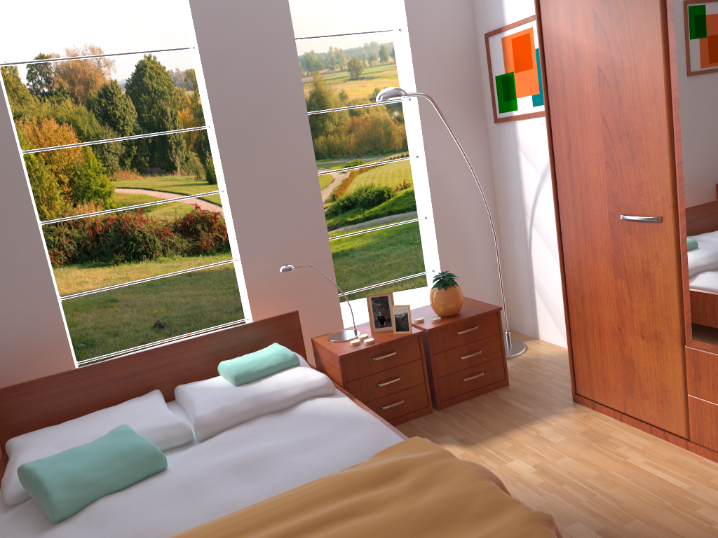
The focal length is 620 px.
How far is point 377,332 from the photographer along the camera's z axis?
304 centimetres

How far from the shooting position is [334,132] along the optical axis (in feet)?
17.7

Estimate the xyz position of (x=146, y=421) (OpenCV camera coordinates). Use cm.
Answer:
(-86, 62, 253)

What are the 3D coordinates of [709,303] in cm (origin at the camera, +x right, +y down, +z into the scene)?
(122, 12, 215)

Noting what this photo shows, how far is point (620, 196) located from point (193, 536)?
75.8 inches

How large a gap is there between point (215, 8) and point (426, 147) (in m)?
1.38

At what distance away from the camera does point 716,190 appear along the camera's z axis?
2.04 metres

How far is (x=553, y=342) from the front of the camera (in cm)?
371

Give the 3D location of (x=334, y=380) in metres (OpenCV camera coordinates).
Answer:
(-0.11, 0.52, 2.93)

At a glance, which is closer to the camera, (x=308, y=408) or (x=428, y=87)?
(x=308, y=408)

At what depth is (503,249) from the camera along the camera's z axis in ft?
13.0

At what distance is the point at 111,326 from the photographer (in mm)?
5024

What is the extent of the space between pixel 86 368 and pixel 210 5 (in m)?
1.84

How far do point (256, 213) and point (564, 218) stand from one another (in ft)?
5.10

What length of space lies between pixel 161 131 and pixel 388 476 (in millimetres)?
3959

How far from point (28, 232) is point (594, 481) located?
264 centimetres

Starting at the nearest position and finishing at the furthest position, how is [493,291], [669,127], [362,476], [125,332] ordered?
1. [362,476]
2. [669,127]
3. [493,291]
4. [125,332]

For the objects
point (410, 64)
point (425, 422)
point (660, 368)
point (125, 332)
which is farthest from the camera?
point (125, 332)

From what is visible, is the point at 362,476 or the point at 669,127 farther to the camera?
the point at 669,127

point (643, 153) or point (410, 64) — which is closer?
point (643, 153)

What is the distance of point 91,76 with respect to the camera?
4767mm

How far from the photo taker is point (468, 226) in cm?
385

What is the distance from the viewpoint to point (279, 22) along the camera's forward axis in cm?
323
